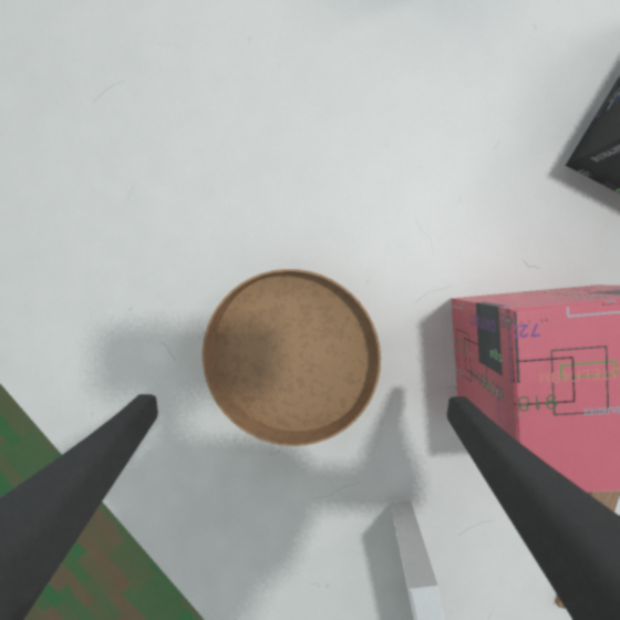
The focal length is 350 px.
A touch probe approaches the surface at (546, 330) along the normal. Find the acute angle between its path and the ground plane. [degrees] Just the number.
90

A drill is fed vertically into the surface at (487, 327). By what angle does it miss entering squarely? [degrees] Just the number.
90

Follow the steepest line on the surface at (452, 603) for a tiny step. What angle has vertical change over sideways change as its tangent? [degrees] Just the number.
0

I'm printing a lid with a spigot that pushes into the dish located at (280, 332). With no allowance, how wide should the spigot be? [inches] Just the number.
3.2

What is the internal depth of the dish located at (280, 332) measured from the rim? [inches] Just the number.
0.5

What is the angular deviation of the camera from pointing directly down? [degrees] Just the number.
7

